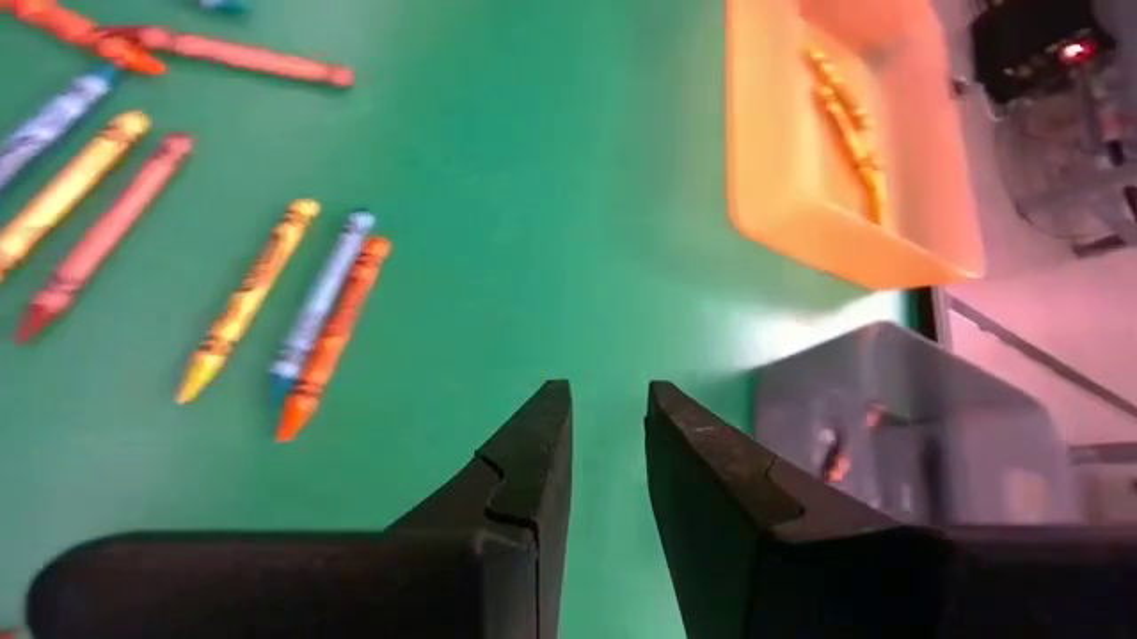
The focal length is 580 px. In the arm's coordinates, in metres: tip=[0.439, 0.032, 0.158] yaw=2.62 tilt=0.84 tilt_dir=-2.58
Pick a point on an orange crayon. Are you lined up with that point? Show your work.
Orange crayon: at (302, 405)
Where the gripper would land, going straight down: (416, 476)
Gap right in the image ≈ -0.048 m
Gap up in the image ≈ 0.023 m
Image right, in the arm's axes = (cos(yaw), sin(yaw)) = (cos(2.62), sin(2.62)) = (-0.867, 0.498)
Image up, in the arm's axes = (-sin(yaw), cos(yaw)) = (-0.498, -0.867)
Move = gap right × image right + gap up × image up = -0.048 × (-0.867, 0.498) + 0.023 × (-0.498, -0.867) = (0.030, -0.044) m
New position = tip + move = (0.439, 0.032) + (0.030, -0.044) = (0.469, -0.012) m
Length of the move = √(0.030² + (-0.044)²) = 0.053 m
Lined up (within 0.02 m)? 0.053 ≥ 0.02, so no
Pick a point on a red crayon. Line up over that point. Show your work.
Red crayon: at (73, 274)
Where the gripper would land, going straight down: (416, 476)
Gap right in the image ≈ -0.127 m
Gap up in the image ≈ 0.060 m
Image right, in the arm's axes = (cos(yaw), sin(yaw)) = (cos(2.62), sin(2.62)) = (-0.867, 0.498)
Image up, in the arm's axes = (-sin(yaw), cos(yaw)) = (-0.498, -0.867)
Move = gap right × image right + gap up × image up = -0.127 × (-0.867, 0.498) + 0.060 × (-0.498, -0.867) = (0.080, -0.115) m
New position = tip + move = (0.439, 0.032) + (0.080, -0.115) = (0.519, -0.083) m
Length of the move = √(0.080² + (-0.115)²) = 0.140 m
Lined up before the move (within 0.02 m)? 0.140 ≥ 0.02, so no
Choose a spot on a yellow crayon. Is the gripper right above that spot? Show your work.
Yellow crayon: at (226, 331)
Where the gripper would land, going straight down: (416, 476)
Gap right in the image ≈ -0.078 m
Gap up in the image ≈ 0.047 m
Image right, in the arm's axes = (cos(yaw), sin(yaw)) = (cos(2.62), sin(2.62)) = (-0.867, 0.498)
Image up, in the arm's axes = (-sin(yaw), cos(yaw)) = (-0.498, -0.867)
Move = gap right × image right + gap up × image up = -0.078 × (-0.867, 0.498) + 0.047 × (-0.498, -0.867) = (0.044, -0.080) m
New position = tip + move = (0.439, 0.032) + (0.044, -0.080) = (0.483, -0.048) m
Length of the move = √(0.044² + (-0.080)²) = 0.091 m
Lined up (within 0.02 m)? 0.091 ≥ 0.02, so no
